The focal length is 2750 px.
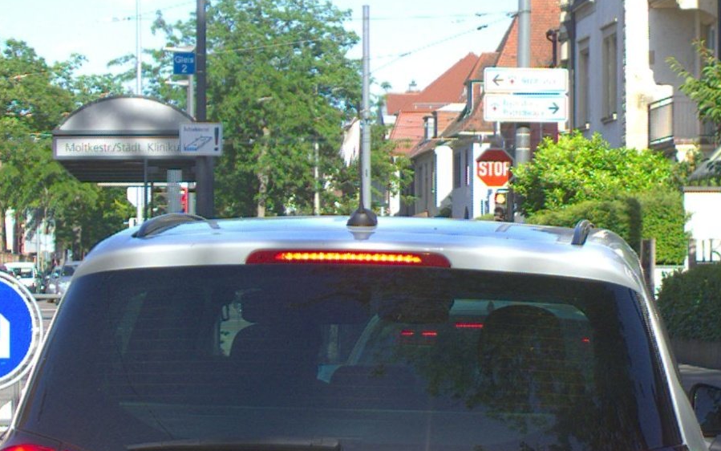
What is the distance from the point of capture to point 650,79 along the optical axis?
6721cm

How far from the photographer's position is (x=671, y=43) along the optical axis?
220ft

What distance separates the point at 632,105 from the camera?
70.4 metres

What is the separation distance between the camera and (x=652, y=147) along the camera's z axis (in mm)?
59650

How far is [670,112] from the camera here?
220 ft

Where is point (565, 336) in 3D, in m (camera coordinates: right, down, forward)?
(0.44, 0.24, 5.93)

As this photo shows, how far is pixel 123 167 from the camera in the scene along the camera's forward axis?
35.4m

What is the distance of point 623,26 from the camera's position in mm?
71320

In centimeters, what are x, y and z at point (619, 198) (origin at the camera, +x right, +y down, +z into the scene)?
(473, -48, 5020)

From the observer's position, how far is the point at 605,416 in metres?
5.95

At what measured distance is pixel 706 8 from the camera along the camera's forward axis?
67.2 m
